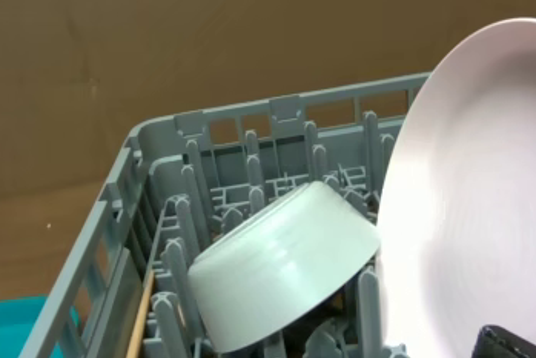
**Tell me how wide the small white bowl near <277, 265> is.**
5.1cm

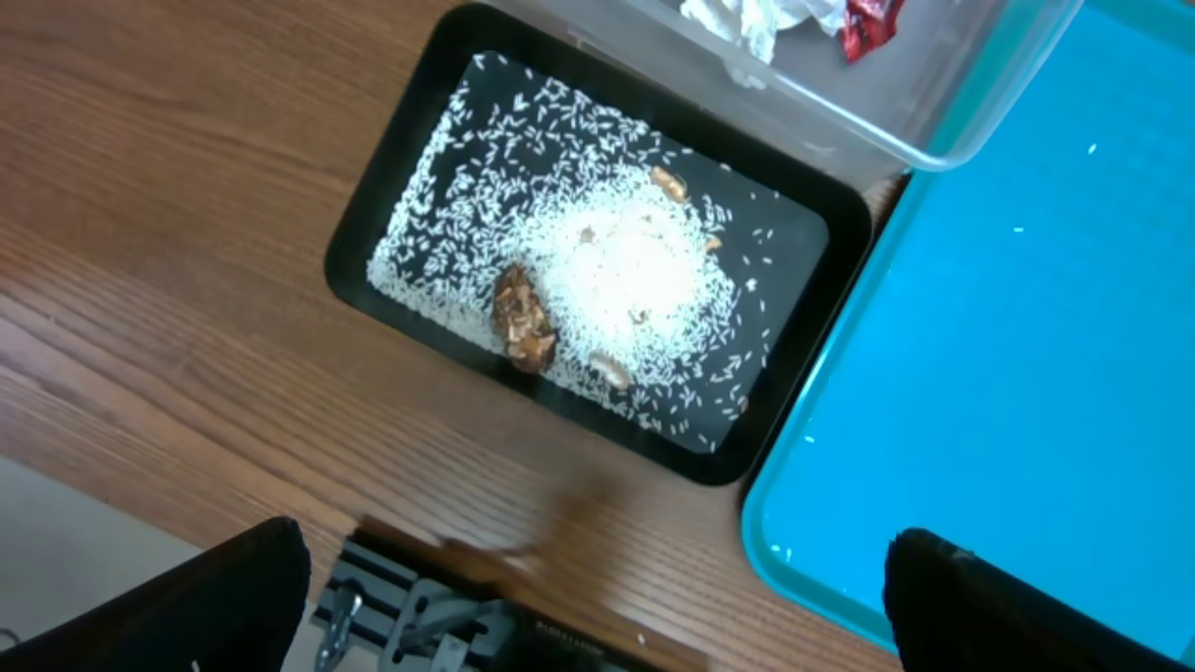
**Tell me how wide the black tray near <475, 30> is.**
19.7cm

